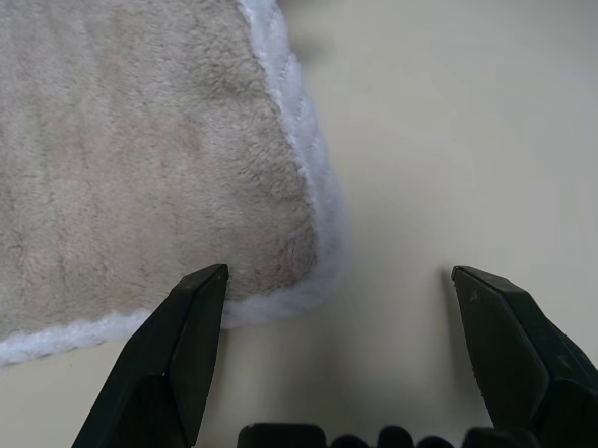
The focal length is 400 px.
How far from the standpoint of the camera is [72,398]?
13.9 cm

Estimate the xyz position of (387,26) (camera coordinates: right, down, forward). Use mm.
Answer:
(39, -86, 176)

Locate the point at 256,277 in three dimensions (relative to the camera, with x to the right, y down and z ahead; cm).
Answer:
(-1.5, 1.9, 14.2)

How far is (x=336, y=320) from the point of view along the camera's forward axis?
0.470ft

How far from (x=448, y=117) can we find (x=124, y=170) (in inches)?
5.12

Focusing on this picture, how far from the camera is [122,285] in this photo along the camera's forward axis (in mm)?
142

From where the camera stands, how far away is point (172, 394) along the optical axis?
7.4cm

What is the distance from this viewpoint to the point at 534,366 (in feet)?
0.25

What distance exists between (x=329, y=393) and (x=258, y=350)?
0.095ft

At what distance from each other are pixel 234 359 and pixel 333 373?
0.04m

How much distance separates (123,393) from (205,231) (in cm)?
8.1

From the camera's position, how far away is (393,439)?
0.06 metres

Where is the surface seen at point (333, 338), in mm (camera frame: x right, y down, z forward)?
(12, 41, 141)

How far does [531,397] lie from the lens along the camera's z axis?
77mm

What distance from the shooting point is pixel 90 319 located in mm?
141

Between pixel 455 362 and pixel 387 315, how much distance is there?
0.03 m

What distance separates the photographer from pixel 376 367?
0.14m

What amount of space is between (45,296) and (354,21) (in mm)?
167
